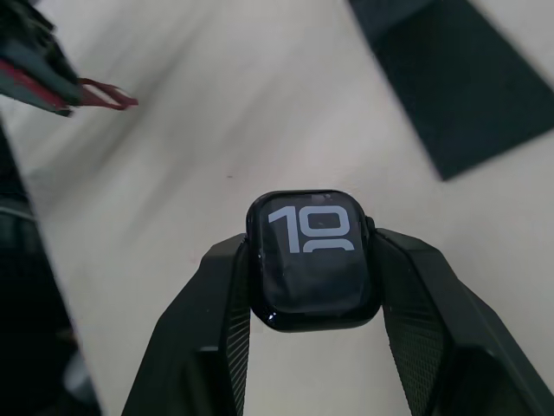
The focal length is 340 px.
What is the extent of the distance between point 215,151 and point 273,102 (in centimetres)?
4.8

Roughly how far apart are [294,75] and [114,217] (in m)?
0.16

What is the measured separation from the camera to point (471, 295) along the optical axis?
0.06 meters

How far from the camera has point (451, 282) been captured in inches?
2.58

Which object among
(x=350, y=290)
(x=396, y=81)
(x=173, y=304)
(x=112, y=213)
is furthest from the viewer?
(x=112, y=213)

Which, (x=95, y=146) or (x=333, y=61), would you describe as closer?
(x=333, y=61)

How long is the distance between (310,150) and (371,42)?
7.2cm

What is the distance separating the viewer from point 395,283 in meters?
0.08

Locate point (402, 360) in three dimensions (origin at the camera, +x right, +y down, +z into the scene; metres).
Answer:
(0.029, 0.035, 0.076)

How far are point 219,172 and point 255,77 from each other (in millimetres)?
70

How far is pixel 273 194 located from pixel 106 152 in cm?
23.3

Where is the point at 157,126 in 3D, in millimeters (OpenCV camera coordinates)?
(-91, -60, 261)

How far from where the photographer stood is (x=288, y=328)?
0.275 ft

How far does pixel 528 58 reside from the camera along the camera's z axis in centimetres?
14.8

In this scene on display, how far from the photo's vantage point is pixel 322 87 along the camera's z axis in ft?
0.66

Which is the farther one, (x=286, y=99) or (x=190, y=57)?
(x=190, y=57)

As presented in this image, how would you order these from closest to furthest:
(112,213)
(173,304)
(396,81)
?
(173,304) < (396,81) < (112,213)

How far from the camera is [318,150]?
0.610 ft

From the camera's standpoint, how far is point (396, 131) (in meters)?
0.17

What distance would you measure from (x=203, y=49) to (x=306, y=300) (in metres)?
0.24

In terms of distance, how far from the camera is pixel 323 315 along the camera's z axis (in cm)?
8.4

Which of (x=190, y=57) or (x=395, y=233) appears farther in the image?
(x=190, y=57)

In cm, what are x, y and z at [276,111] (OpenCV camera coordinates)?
(0.0, -5.8, 21.0)
